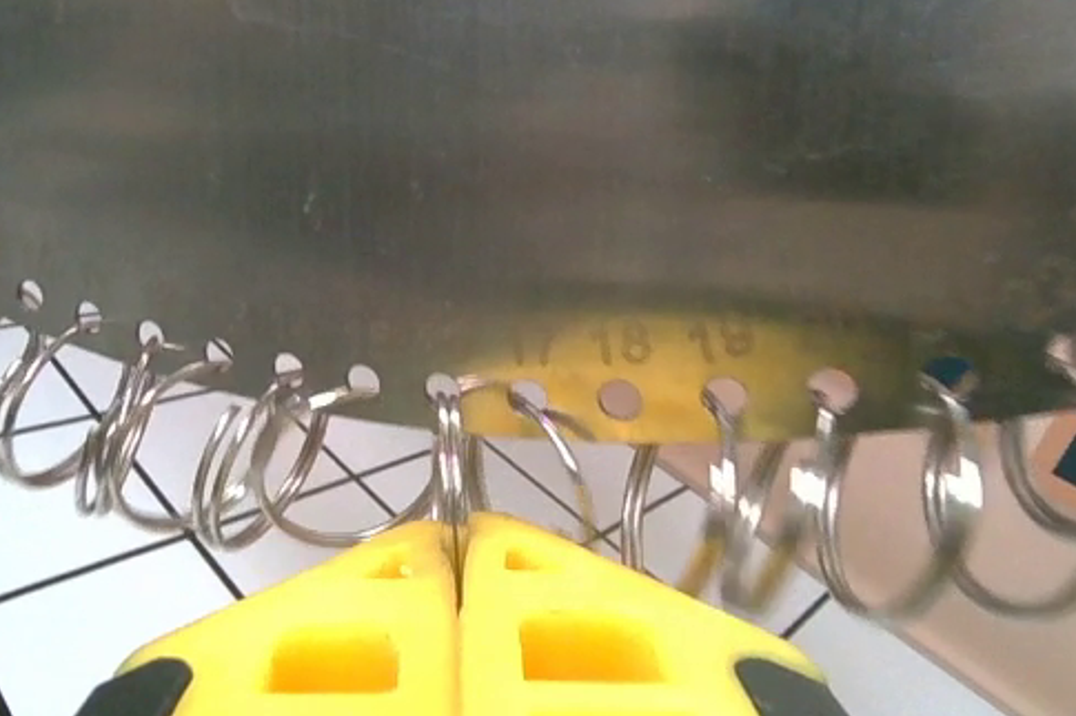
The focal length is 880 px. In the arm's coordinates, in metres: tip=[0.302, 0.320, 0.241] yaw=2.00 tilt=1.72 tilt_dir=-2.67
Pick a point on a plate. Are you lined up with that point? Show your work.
Plate: at (509, 127)
Where the gripper would land if it went straight down: (460, 569)
Error right in the picture ≈ -0.007 m (as if seen from straight overhead; perspective puts the point's pixel right of the landing spot)
Error up in the picture ≈ 0.008 m
Picture right, in the arm's axes = (cos(yaw), sin(yaw)) = (cos(2.00), sin(2.00)) = (-0.416, 0.909)
Picture up, in the arm's axes = (-sin(yaw), cos(yaw)) = (-0.909, -0.416)
Move = error right * picture right + error up * picture up = -0.007 * (-0.416, 0.909) + 0.008 * (-0.909, -0.416) = (-0.004, -0.010) m
Target = tip + move = (0.302, 0.320) + (-0.004, -0.010) = (0.298, 0.310) m
Distance to move = sqrt((-0.004)^2 + (-0.010)^2) = 0.011 m
Lined up (within 0.02 m)? 0.011 < 0.02, so yes
